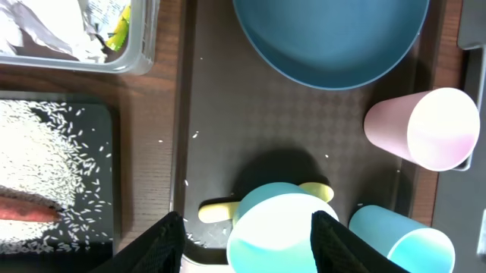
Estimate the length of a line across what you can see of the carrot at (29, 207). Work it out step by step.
Actual size ≈ 1.9 cm
Edge pixels: (28, 220), (30, 201)
Apparent size = √((30 - 28)² + (220 - 201)²) = 19 px
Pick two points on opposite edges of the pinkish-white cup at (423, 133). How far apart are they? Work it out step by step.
Actual size ≈ 7.1 cm
Edge pixels: (415, 94), (431, 169)
Apparent size = √((431 - 415)² + (169 - 94)²) = 77 px
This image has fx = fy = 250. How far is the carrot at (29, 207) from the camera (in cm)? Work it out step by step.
Depth = focal length · actual size / apparent size = 250 · 1.9 / 19 = 25.0 cm
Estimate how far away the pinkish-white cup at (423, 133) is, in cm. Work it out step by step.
Depth = focal length · actual size / apparent size = 250 · 7.1 / 77 = 23.1 cm
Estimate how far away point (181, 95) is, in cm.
27.0
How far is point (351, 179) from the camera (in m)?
0.309
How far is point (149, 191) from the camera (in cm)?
27.8
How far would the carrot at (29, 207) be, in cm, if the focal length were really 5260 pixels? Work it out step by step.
Depth = focal length · actual size / apparent size = 5260 · 1.9 / 19 = 526.0 cm
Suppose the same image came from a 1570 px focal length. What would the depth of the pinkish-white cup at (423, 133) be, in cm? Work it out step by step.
Depth = focal length · actual size / apparent size = 1570 · 7.1 / 77 = 144.8 cm
